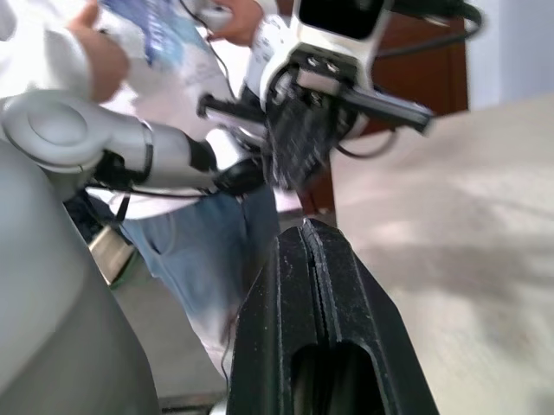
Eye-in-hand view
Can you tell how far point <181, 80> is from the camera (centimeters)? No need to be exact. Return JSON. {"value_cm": 54}
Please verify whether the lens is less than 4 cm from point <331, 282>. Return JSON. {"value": false}
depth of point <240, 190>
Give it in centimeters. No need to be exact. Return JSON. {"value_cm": 37}
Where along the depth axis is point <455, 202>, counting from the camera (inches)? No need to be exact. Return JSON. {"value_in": 17}
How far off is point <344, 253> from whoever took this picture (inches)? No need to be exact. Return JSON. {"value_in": 3}
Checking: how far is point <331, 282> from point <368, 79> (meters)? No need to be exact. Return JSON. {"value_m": 0.15}
